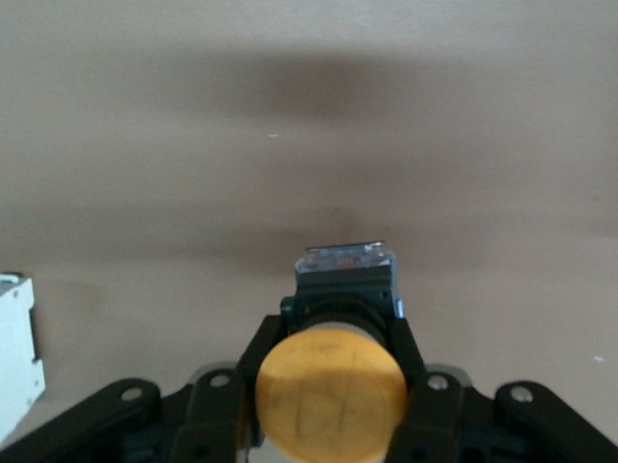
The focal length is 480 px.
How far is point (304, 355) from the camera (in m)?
0.12
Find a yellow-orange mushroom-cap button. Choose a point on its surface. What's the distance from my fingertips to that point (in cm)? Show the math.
Where the fingertips would meet: at (339, 345), depth ≈ 16.4 cm
Yellow-orange mushroom-cap button: at (331, 386), depth ≈ 11.4 cm
Ahead = object depth - fingertip depth = 11.4 - 16.4 = -5.0 cm
Right of the fingertips ≈ 0.1 cm
Down from the fingertips ≈ -0.8 cm
Distance = √(ahead² + right² + down²) = √((-5.0)² + 0.1² + (-0.8)²) = 5.1 cm
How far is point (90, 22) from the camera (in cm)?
21.9
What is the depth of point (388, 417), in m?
0.11
